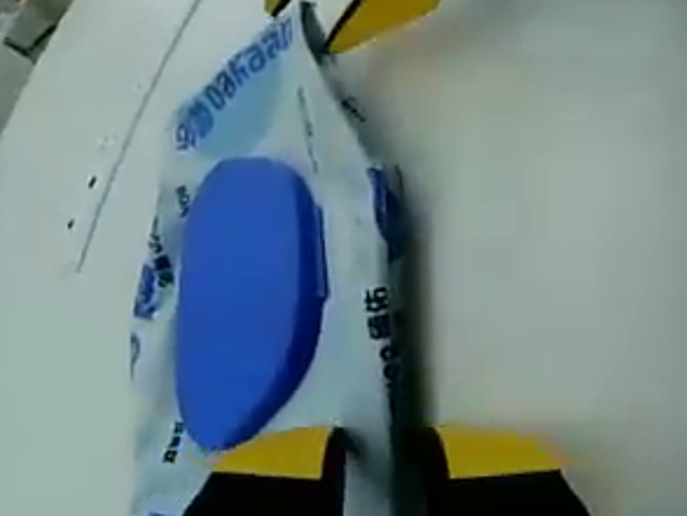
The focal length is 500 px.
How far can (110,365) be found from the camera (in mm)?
239

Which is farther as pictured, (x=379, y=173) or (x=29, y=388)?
(x=29, y=388)

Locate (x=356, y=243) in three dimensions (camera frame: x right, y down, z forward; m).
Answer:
(0.004, -0.004, 0.141)

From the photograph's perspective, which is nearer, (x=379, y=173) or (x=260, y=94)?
(x=379, y=173)

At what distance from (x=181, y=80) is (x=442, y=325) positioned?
236 millimetres

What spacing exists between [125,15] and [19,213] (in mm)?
234

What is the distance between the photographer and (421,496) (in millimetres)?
123

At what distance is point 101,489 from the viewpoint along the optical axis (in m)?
0.219

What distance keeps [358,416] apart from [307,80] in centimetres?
11.4

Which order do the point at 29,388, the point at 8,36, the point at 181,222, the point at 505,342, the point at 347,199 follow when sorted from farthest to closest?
the point at 8,36
the point at 29,388
the point at 181,222
the point at 347,199
the point at 505,342

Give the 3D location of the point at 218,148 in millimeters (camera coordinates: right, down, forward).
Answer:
(-55, -47, 208)

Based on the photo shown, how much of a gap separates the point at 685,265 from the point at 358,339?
0.088 metres

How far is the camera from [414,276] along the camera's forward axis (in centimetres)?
14.8

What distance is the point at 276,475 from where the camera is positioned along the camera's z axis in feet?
0.292

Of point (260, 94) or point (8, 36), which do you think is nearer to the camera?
point (260, 94)

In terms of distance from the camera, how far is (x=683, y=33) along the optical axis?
11.3cm

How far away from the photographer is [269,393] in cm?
14.5

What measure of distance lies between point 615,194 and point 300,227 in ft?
0.308

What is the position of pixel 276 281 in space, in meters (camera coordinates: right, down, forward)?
(-0.021, 0.007, 0.154)

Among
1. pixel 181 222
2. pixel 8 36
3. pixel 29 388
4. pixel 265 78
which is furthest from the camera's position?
pixel 8 36

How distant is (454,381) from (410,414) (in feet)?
0.053

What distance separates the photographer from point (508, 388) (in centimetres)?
12.2

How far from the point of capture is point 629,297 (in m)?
0.108
